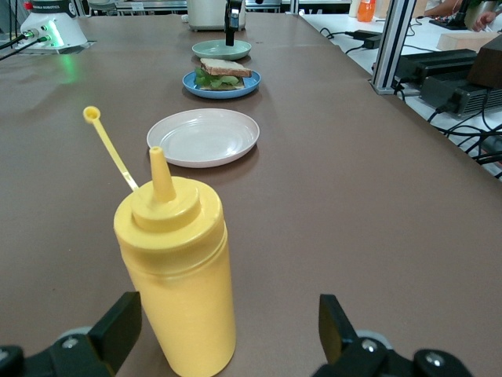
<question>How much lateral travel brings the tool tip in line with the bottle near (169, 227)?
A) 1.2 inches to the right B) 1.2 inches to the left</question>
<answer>B</answer>
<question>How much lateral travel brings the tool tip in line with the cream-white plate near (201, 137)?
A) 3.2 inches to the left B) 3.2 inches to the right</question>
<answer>A</answer>
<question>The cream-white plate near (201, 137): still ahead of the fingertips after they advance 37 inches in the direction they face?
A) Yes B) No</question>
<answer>B</answer>
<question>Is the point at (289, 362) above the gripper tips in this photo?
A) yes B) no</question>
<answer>B</answer>
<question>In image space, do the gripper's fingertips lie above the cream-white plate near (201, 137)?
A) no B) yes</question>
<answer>A</answer>
